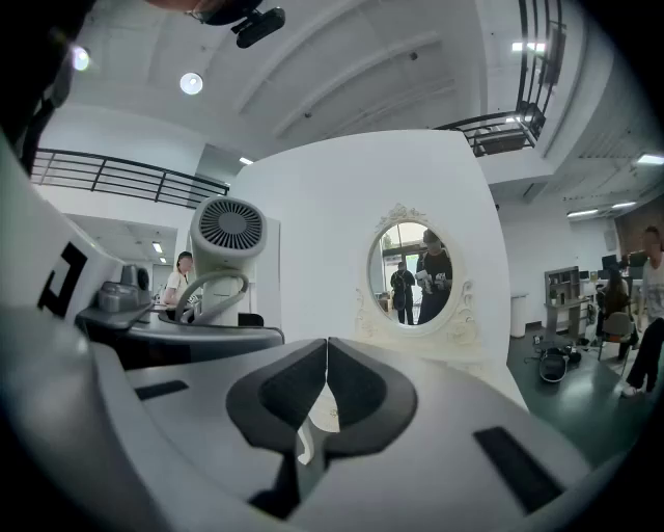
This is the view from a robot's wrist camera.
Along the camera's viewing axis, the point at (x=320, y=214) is 121.8 centimetres out.
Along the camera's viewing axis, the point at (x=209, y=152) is 340.8 centimetres out.
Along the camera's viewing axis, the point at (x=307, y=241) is 128.5 centimetres out.
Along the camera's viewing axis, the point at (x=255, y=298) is 129.8 centimetres out.
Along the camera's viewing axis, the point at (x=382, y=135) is 92.7 centimetres out.
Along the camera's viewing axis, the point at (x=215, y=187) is 334.2 centimetres out.
